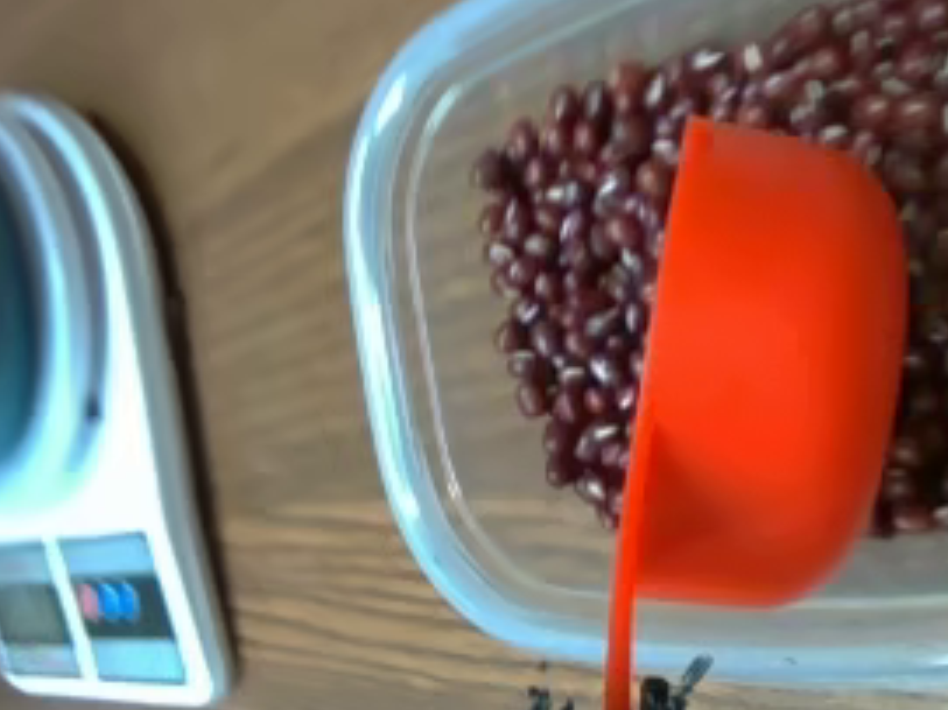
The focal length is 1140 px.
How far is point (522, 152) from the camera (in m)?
0.223
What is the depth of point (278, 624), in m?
0.368
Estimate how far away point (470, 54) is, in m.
0.199
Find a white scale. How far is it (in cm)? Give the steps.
Position in the image: (78, 526)
Opposite edges: (3, 97), (111, 696)
Apparent span = √((111 - 3)² + (696 - 97)²) = 609 px
True span ≈ 21.5 cm
Depth = focal length · true span / apparent span = 1140 · 21.5 / 609 = 40.2 cm
